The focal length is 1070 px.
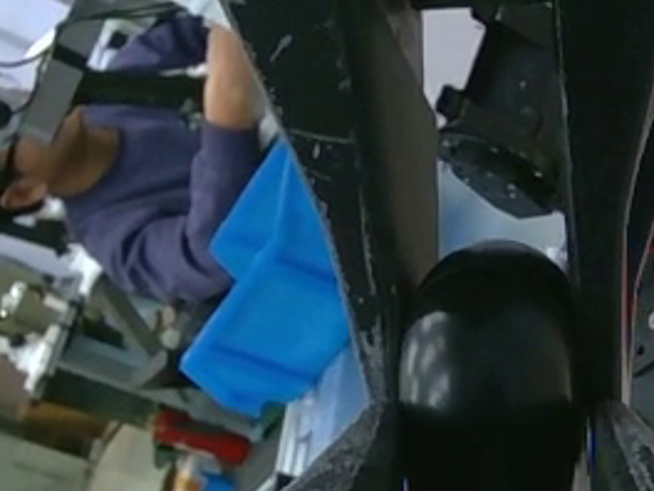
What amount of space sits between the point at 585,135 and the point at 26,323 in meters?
3.388

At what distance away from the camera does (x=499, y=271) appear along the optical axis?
0.464ft

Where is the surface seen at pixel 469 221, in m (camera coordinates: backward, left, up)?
(-0.716, -0.097, 0.016)

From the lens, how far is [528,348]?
0.444ft

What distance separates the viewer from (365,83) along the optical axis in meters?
0.140

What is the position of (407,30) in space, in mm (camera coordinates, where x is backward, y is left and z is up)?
(-166, -13, 33)

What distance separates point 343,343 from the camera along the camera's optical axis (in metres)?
0.941

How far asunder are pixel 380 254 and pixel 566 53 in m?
0.037

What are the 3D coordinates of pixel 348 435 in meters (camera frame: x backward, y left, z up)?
(-0.127, -0.003, -0.022)

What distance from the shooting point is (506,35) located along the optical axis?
479 millimetres

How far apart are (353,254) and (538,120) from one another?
353mm

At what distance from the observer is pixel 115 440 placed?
5.105 m

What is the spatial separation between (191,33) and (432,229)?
4.436 feet

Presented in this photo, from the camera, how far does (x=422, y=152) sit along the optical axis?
16.2 cm

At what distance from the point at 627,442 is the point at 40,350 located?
3303 mm

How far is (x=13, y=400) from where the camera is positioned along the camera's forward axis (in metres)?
5.096

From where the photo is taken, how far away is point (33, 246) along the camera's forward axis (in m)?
3.209
